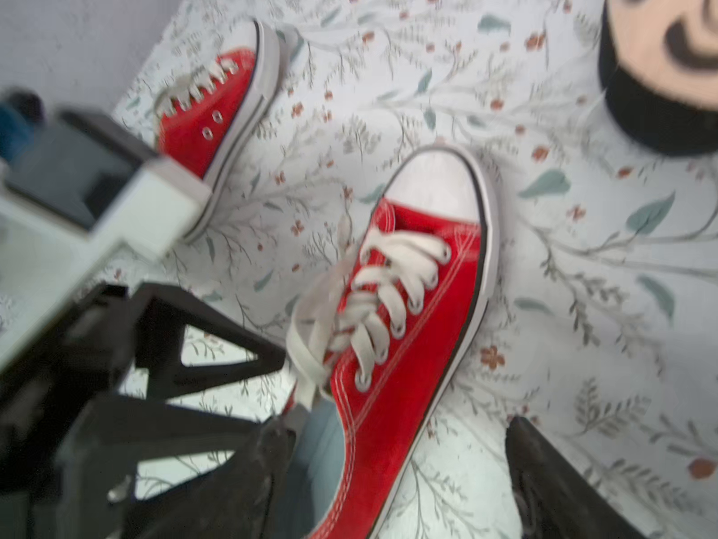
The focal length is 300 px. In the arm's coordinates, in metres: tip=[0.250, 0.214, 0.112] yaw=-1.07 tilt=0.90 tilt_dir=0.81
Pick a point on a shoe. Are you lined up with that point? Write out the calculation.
Shoe: pixel (210, 109)
Where the gripper would land if lowered vertically: (458, 415)
Gap right in the image ≈ -0.217 m
Gap up in the image ≈ 0.255 m
Image right, in the arm's axes = (cos(yaw), sin(yaw)) = (cos(-1.07), sin(-1.07)) = (0.480, -0.877)
Image up, in the arm's axes = (-sin(yaw), cos(yaw)) = (0.877, 0.480)
Move = gap right * image right + gap up * image up = -0.217 * (0.480, -0.877) + 0.255 * (0.877, 0.480) = (0.119, 0.313) m
Goal = tip + move = (0.250, 0.214) + (0.119, 0.313) = (0.369, 0.527) m
Length of the move = sqrt(0.119^2 + 0.313^2) = 0.335 m
Lined up (within 0.02 m)? 0.335 >= 0.02, so no
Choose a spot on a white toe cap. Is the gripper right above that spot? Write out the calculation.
White toe cap: pixel (431, 186)
Where the gripper would land if lowered vertically: (458, 415)
Gap right in the image ≈ 0.001 m
Gap up in the image ≈ 0.123 m
Image right, in the arm's axes = (cos(yaw), sin(yaw)) = (cos(-1.07), sin(-1.07)) = (0.480, -0.877)
Image up, in the arm's axes = (-sin(yaw), cos(yaw)) = (0.877, 0.480)
Move = gap right * image right + gap up * image up = 0.001 * (0.480, -0.877) + 0.123 * (0.877, 0.480) = (0.108, 0.058) m
Goal = tip + move = (0.250, 0.214) + (0.108, 0.058) = (0.358, 0.272) m
Length of the move = sqrt(0.108^2 + 0.058^2) = 0.123 m
Lined up (within 0.02 m)? 0.123 >= 0.02, so no
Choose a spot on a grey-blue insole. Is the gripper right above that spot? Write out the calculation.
Grey-blue insole: pixel (312, 481)
Where the gripper would land if lowered vertically: (458, 415)
Gap right in the image ≈ -0.060 m
Gap up in the image ≈ -0.024 m
Image right, in the arm's axes = (cos(yaw), sin(yaw)) = (cos(-1.07), sin(-1.07)) = (0.480, -0.877)
Image up, in the arm's axes = (-sin(yaw), cos(yaw)) = (0.877, 0.480)
Move = gap right * image right + gap up * image up = -0.060 * (0.480, -0.877) + (-0.024) * (0.877, 0.480) = (-0.050, 0.041) m
Goal = tip + move = (0.250, 0.214) + (-0.050, 0.041) = (0.200, 0.255) m
Length of the move = sqrt((-0.050)^2 + 0.041^2) = 0.065 m
Lined up (within 0.02 m)? 0.065 >= 0.02, so no
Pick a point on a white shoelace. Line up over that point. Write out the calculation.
White shoelace: pixel (413, 251)
Where the gripper would land if lowered vertically: (458, 415)
Gap right in the image ≈ -0.008 m
Gap up in the image ≈ 0.079 m
Image right, in the arm's axes = (cos(yaw), sin(yaw)) = (cos(-1.07), sin(-1.07)) = (0.480, -0.877)
Image up, in the arm's axes = (-sin(yaw), cos(yaw)) = (0.877, 0.480)
Move = gap right * image right + gap up * image up = -0.008 * (0.480, -0.877) + 0.079 * (0.877, 0.480) = (0.065, 0.045) m
Goal = tip + move = (0.250, 0.214) + (0.065, 0.045) = (0.315, 0.259) m
Length of the move = sqrt(0.065^2 + 0.045^2) = 0.079 m
Lined up to begin with (within 0.02 m)? 0.079 >= 0.02, so no
